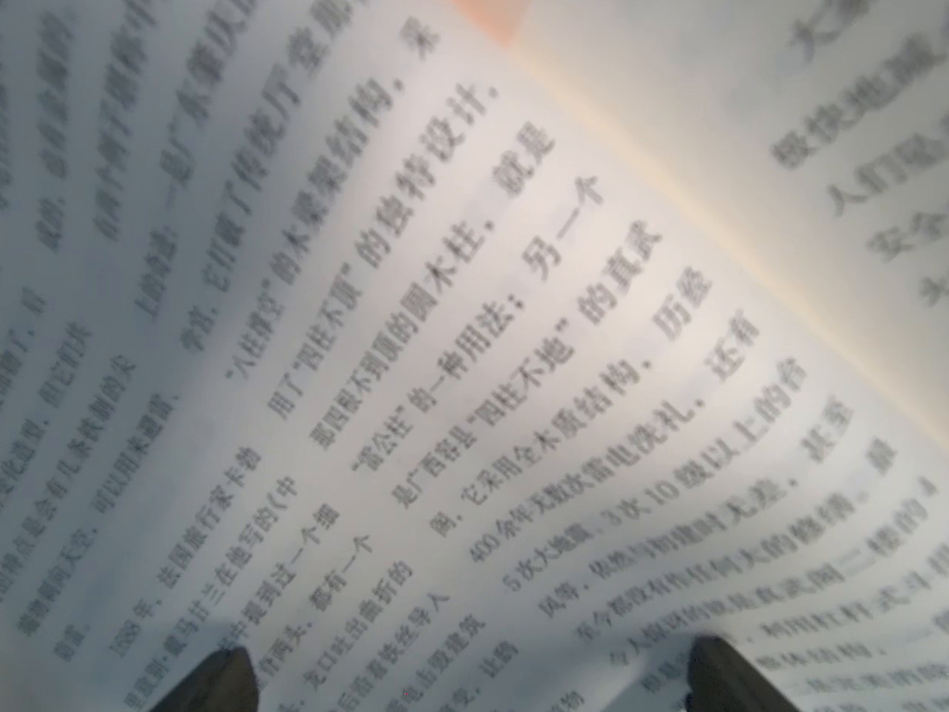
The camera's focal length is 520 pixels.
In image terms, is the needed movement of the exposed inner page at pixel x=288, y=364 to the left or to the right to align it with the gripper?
right

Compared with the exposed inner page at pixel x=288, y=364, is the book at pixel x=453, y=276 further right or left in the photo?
right

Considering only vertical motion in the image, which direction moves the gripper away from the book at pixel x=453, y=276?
down

